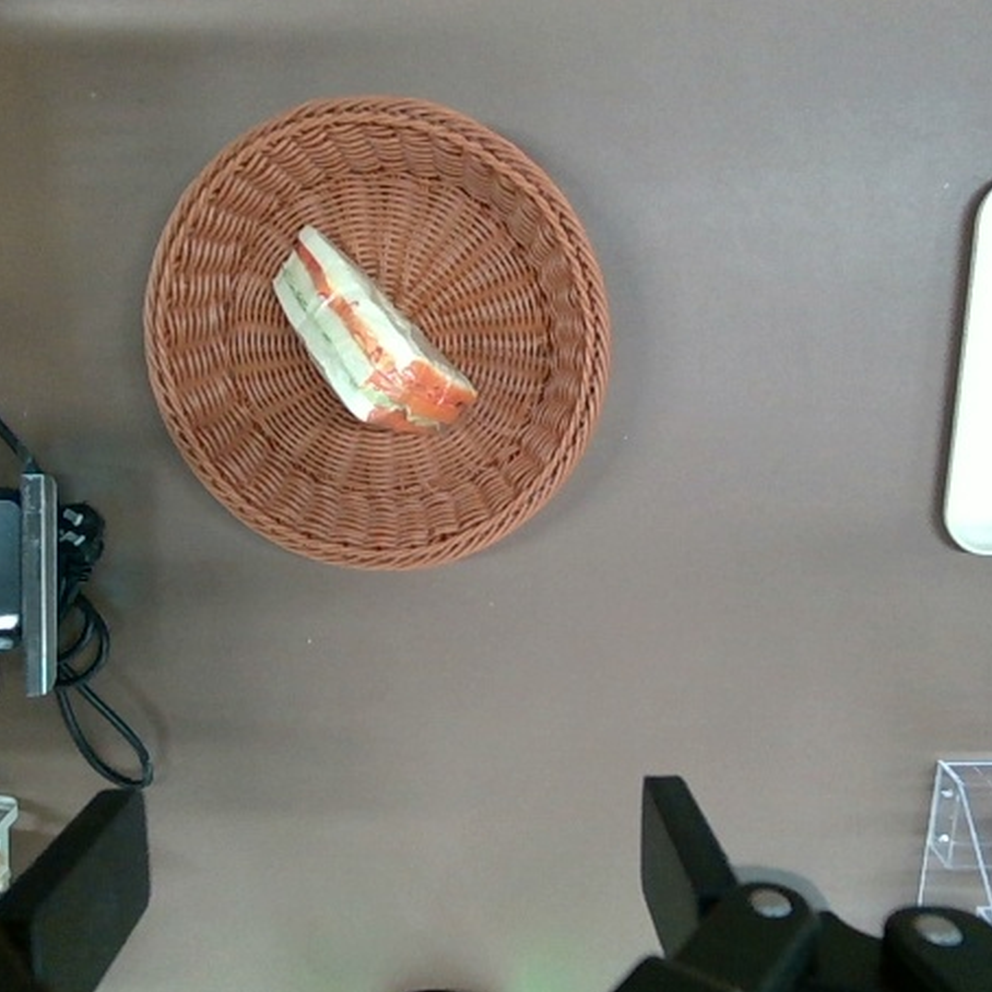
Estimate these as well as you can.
**Question:** If a lidar swept both from the same distance, which of the sandwich or the basket @ (232, 440) would it hit with fewer beams?
A: the basket
B: the sandwich
**Answer:** B

**Question:** Which would use up more space in a suitcase: the basket @ (232, 440) or the sandwich?
A: the basket
B: the sandwich
**Answer:** A

